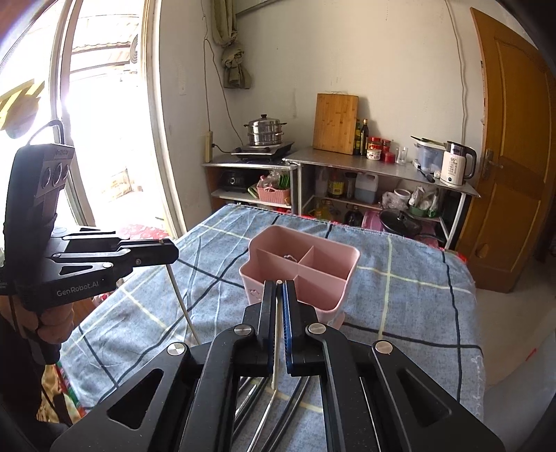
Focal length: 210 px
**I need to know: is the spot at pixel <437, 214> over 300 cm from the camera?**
No

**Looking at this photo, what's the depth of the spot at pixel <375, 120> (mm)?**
Around 1233 mm

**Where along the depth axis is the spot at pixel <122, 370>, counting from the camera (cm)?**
Around 23.2 cm

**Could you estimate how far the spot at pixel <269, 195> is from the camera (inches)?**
Around 54.4 in

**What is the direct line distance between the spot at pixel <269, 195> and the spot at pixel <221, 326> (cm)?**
Around 112.8 cm

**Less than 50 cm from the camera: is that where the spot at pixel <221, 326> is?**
Yes

